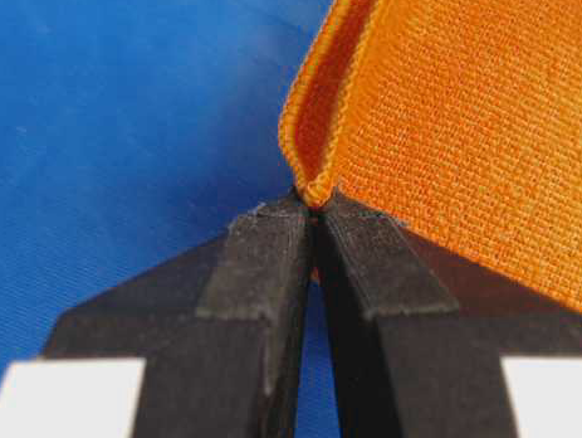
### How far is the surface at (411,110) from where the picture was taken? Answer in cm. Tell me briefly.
It's 17.6 centimetres away.

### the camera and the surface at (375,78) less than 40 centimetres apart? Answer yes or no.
Yes

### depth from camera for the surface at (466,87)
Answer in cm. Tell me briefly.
Its depth is about 17.7 centimetres.

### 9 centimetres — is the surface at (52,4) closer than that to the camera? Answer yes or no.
No

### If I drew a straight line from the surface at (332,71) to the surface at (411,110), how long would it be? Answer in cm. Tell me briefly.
2.1 centimetres

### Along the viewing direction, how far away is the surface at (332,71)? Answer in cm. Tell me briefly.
Maybe 16.8 centimetres.

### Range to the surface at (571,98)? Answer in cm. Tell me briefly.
17.6 centimetres.

